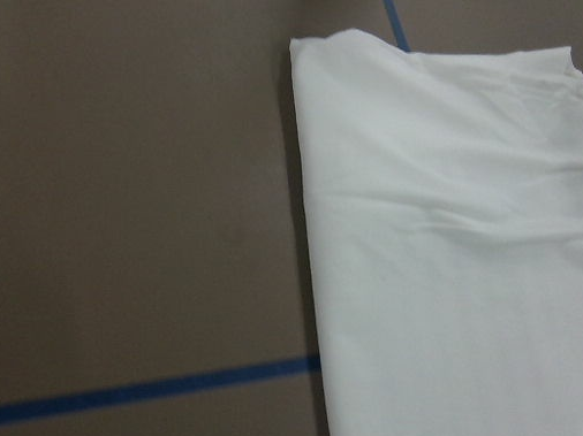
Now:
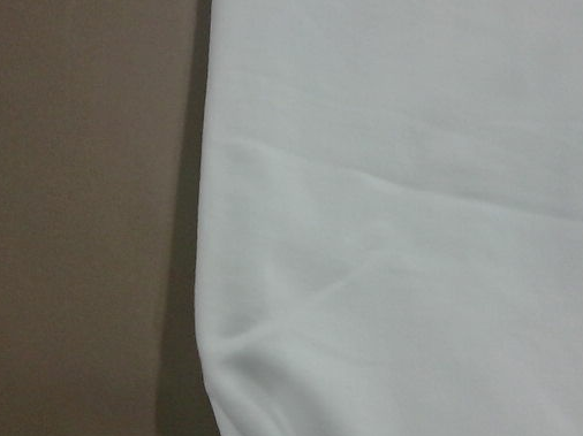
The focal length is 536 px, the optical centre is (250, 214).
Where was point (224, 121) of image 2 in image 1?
out of view
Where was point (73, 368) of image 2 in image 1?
out of view
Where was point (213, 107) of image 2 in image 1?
out of view
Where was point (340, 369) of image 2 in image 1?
out of view
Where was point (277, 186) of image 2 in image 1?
out of view
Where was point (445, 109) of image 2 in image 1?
out of view
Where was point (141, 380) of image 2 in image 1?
out of view
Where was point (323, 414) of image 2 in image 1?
out of view
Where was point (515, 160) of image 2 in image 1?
out of view
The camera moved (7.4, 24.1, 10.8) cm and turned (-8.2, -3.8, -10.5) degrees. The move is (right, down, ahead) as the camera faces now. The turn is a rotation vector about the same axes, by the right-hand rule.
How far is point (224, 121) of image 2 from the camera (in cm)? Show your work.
Same point in image 1: out of view, so can't triangulate
Depth ≈ 19.2 cm
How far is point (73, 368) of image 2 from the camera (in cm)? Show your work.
Same point in image 1: out of view, so can't triangulate
Depth ≈ 16.4 cm
